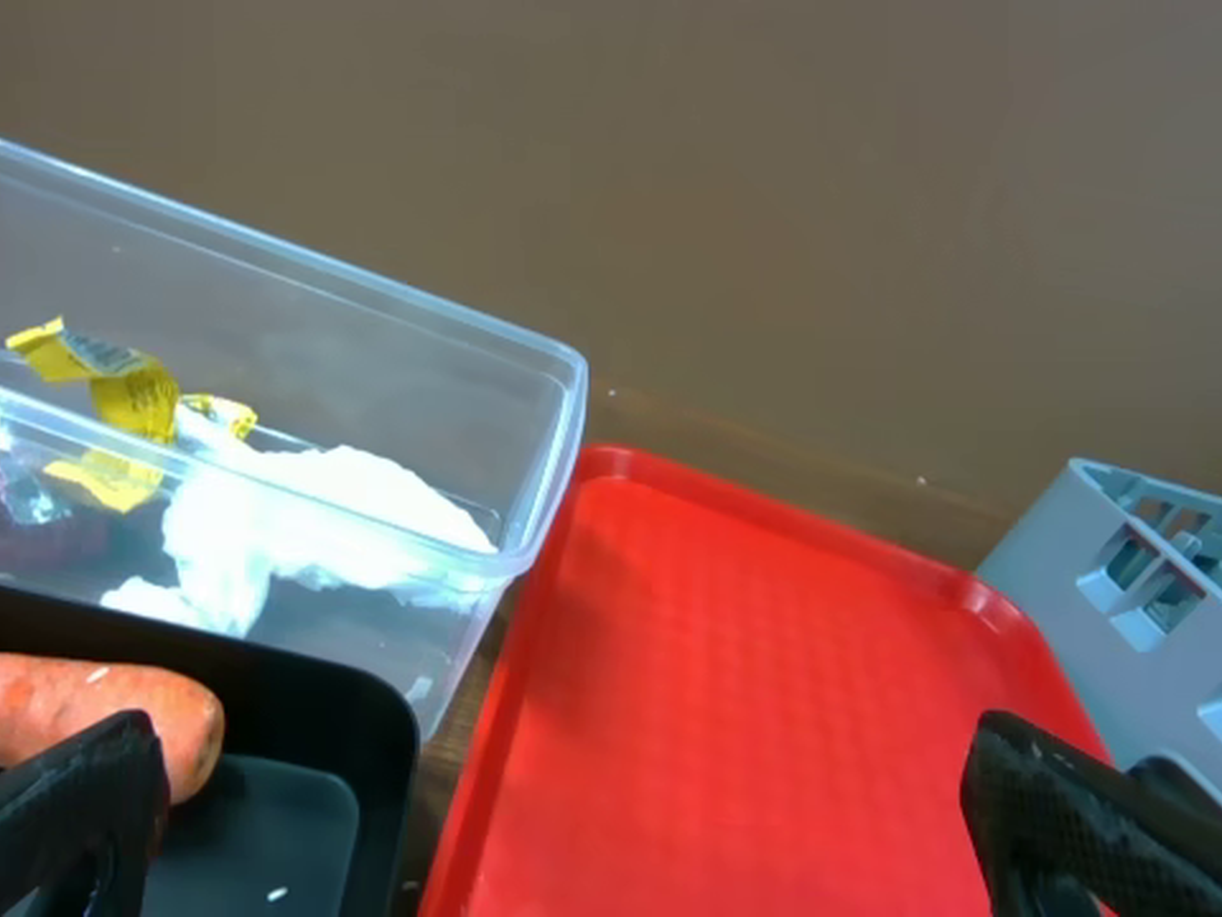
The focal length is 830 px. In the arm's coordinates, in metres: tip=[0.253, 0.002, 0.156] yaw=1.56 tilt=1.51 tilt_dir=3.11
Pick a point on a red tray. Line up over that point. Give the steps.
Red tray: pixel (754, 671)
Spot straight below the gripper: below the image
Offset right in the image ≈ 0.151 m
Offset up in the image ≈ 0.225 m
Image right, in the arm's axes = (cos(yaw), sin(yaw)) = (cos(1.56), sin(1.56)) = (0.011, 1.000)
Image up, in the arm's axes = (-sin(yaw), cos(yaw)) = (-1.000, 0.011)
Move = offset right · image right + offset up · image up = 0.151 · (0.011, 1.000) + 0.225 · (-1.000, 0.011) = (-0.223, 0.153) m
Target = tip + move = (0.253, 0.002) + (-0.223, 0.153) = (0.030, 0.155) m
Distance to move = √((-0.223)² + 0.153²) = 0.270 m
Lined up already (within 0.02 m)? 0.270 ≥ 0.02, so no
